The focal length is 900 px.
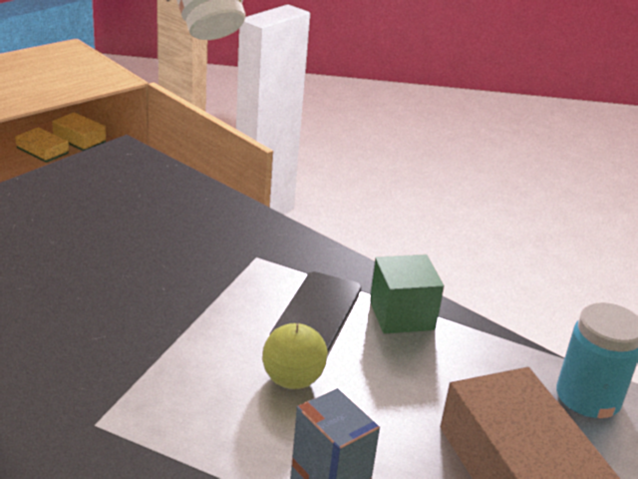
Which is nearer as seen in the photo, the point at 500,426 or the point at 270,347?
the point at 500,426

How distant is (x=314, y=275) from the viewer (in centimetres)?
109.5

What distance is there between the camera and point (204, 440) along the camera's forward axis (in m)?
0.862

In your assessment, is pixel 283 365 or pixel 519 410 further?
pixel 283 365

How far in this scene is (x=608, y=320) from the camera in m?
0.901

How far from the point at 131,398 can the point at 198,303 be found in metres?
0.172

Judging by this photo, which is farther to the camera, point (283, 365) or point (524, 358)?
point (524, 358)

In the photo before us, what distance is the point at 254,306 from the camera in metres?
1.046

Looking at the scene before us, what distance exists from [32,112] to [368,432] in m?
1.137

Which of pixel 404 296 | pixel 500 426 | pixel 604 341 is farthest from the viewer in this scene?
pixel 404 296

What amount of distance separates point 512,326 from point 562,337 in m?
0.140

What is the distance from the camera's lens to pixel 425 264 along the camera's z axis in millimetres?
1035

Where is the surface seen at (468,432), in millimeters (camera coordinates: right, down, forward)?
(140, 182, 846)

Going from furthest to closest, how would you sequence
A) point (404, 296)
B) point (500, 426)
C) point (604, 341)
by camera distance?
point (404, 296), point (604, 341), point (500, 426)

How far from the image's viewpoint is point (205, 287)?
3.510ft

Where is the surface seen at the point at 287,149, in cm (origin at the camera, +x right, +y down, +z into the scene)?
(-9.9, -28.4, 283.0)

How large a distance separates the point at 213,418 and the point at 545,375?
36.7cm

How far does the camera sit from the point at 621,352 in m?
0.885

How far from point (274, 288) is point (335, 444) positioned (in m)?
0.483

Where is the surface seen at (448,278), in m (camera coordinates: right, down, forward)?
(0.393, 0.120, 2.731)

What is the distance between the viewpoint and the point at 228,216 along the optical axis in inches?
47.68

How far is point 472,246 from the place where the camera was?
289.6cm

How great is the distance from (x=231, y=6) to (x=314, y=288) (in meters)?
0.372
